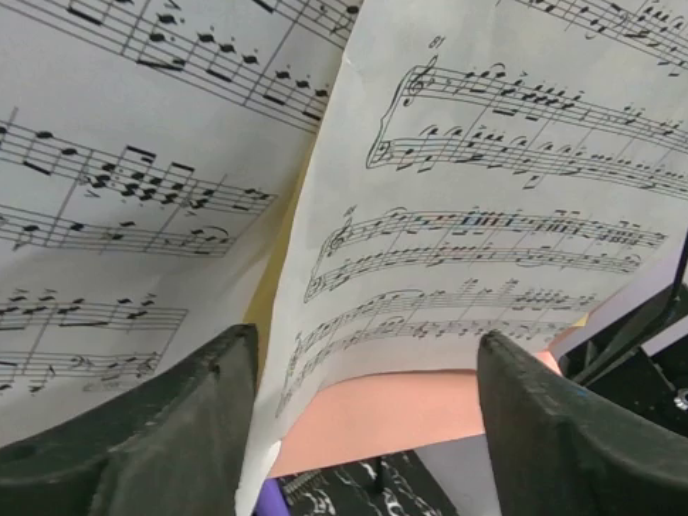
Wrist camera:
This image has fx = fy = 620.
Operator: How far ahead of your fingertips is the page at (x=545, y=50), counting only the way the gripper faces (meters)? Reply in plain English.
Robot: The remaining forward travel before the fingers are even with the page at (x=545, y=50) is 0.042 metres.
Operator: Is the robot's tool lined up with the page at (x=545, y=50), allowing 0.04 metres of error? Yes or no?
Robot: No.
